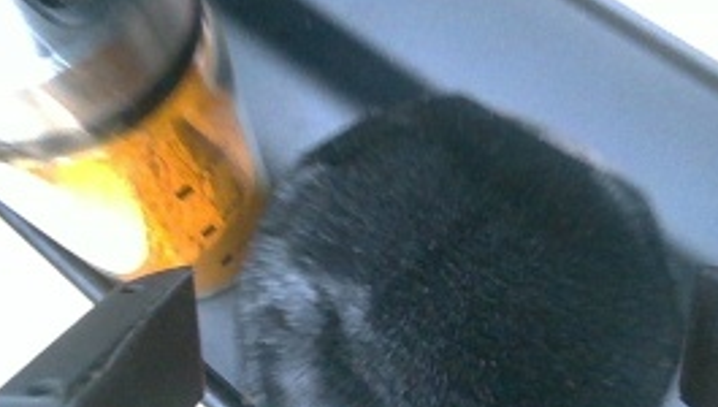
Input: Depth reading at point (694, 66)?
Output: Roughly 25.0 centimeters
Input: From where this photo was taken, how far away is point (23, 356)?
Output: Roughly 20.8 centimeters
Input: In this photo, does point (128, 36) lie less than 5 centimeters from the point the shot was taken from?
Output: No
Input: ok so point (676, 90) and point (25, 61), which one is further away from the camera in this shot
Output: Point (676, 90)
